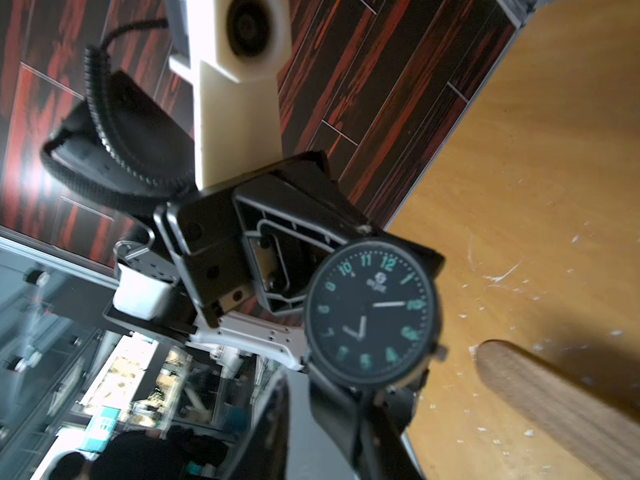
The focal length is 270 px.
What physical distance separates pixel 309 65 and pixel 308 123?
111 millimetres

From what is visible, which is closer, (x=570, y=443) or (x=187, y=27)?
(x=187, y=27)

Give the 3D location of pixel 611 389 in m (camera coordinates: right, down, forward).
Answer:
(0.273, 0.131, 0.258)

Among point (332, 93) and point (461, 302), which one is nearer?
point (461, 302)

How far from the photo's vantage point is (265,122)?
13.1 cm

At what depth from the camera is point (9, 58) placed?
502 mm

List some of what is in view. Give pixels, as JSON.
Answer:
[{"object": "watch", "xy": [371, 311]}]

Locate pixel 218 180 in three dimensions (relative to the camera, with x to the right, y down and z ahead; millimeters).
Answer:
(-50, -27, 130)

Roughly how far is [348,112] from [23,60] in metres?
0.662

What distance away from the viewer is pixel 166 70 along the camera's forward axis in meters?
0.552

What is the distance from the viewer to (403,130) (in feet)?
2.255

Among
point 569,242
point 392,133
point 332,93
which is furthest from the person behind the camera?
point 392,133

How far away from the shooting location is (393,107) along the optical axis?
0.660 m

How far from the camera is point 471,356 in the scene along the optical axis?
38.3cm

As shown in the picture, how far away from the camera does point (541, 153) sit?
41.5 centimetres

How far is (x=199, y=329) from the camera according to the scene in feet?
1.411

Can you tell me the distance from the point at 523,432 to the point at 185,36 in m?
0.438

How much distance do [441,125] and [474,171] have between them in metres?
0.236
